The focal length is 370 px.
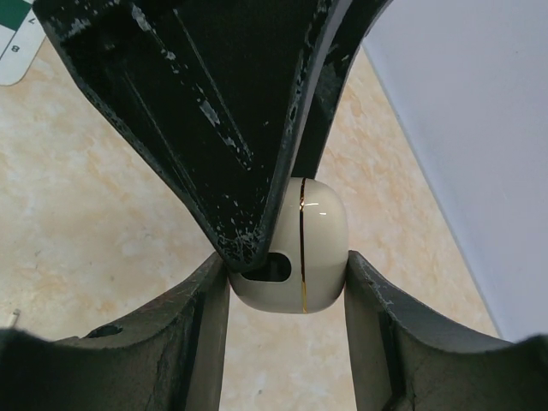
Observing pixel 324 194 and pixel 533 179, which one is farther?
pixel 533 179

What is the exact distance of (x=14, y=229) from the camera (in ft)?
1.050

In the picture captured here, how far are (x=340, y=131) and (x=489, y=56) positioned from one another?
0.231 meters

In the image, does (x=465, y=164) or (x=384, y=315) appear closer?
(x=384, y=315)

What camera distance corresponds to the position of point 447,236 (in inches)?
22.96

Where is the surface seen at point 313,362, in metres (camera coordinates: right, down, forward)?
(0.045, 0.176, 0.410)

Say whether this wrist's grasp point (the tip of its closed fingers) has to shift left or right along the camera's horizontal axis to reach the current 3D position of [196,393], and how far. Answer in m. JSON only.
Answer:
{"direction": "left", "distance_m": 0.025}

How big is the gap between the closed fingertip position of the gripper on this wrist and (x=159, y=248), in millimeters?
251

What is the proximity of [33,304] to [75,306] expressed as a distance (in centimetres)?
3.0

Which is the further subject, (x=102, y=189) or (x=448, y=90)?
(x=448, y=90)

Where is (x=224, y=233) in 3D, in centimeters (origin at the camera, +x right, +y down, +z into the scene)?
(-1.5, 0.8, 11.3)

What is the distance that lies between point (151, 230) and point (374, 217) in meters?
0.300

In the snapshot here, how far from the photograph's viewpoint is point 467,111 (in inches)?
21.31

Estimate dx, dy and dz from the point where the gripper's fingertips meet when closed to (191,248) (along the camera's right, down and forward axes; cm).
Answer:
(-9.0, 2.3, 23.5)

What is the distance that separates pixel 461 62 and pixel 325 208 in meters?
0.526

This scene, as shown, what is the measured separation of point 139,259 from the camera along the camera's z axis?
35.7 centimetres

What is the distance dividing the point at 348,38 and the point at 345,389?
0.396 m

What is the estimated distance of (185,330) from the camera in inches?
3.15

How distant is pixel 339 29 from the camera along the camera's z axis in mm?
138

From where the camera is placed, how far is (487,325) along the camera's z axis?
0.574m

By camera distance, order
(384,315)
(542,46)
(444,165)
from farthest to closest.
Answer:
(444,165) > (542,46) > (384,315)

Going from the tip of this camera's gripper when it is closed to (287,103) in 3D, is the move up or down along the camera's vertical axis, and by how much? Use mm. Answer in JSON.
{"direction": "up", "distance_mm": 46}

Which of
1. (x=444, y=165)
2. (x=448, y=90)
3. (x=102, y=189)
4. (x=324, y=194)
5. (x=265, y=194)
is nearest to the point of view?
(x=265, y=194)

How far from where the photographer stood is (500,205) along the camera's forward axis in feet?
1.785

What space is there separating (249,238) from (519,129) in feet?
1.738

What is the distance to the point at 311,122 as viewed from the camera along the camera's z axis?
0.155m

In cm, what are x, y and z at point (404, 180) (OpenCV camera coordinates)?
(20.6, -4.0, 57.1)
